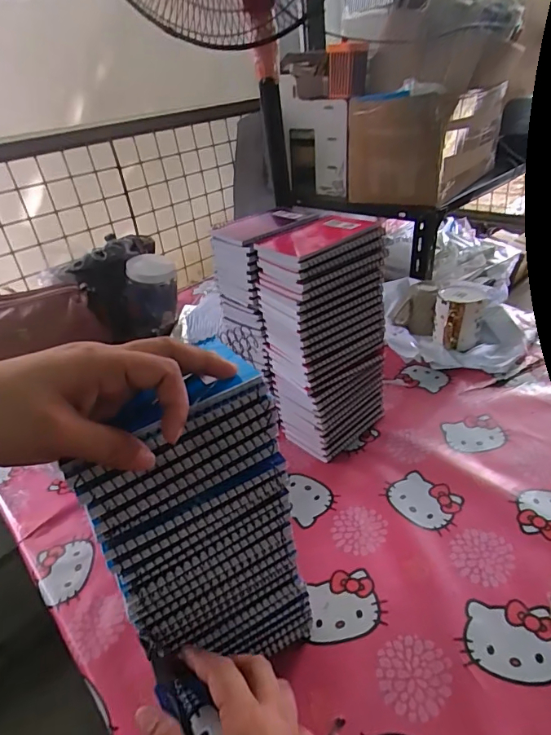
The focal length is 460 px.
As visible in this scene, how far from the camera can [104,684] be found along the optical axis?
0.419 metres

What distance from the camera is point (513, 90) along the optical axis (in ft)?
4.066

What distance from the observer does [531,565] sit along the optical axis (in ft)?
1.532

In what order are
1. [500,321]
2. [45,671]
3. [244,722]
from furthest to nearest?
1. [45,671]
2. [500,321]
3. [244,722]

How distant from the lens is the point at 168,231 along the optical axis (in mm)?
1134

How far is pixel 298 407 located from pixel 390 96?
697mm

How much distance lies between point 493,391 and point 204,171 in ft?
2.911

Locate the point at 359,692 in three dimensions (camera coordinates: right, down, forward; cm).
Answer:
(7.1, 27.8, 38.9)

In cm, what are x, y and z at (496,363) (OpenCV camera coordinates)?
(36.5, -0.6, 75.0)

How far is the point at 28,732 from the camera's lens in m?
0.986

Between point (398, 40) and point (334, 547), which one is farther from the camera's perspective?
point (398, 40)

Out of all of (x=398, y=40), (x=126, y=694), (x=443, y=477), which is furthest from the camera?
(x=398, y=40)

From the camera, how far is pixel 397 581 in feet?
1.535

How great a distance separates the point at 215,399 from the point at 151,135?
0.955 m

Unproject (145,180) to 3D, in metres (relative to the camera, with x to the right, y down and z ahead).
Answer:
(-0.306, -0.440, 1.070)

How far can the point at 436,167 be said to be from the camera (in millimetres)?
931

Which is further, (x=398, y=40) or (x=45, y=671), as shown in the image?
(x=45, y=671)

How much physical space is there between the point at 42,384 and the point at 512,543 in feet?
1.601

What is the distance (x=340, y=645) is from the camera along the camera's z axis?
16.58 inches

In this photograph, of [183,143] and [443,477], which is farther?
[183,143]

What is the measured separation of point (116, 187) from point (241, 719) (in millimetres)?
1028

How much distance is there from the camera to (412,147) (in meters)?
0.930

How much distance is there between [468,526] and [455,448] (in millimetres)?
124
